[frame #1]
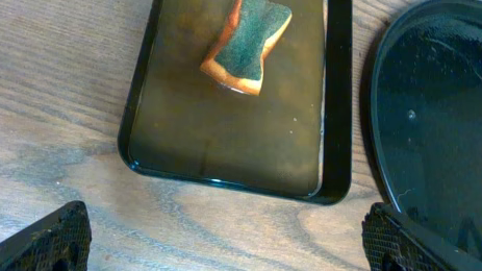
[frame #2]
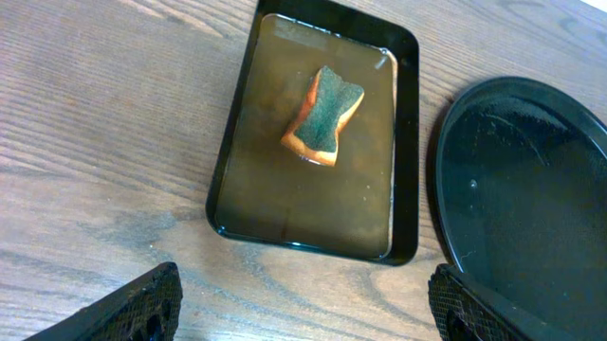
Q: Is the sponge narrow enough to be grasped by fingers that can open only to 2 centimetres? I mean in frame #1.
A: No
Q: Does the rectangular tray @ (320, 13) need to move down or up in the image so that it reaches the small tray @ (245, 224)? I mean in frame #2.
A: Down
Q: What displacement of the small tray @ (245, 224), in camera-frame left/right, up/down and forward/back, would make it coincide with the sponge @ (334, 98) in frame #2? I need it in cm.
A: 8.2 centimetres to the right / 11.9 centimetres up / 3.4 centimetres forward
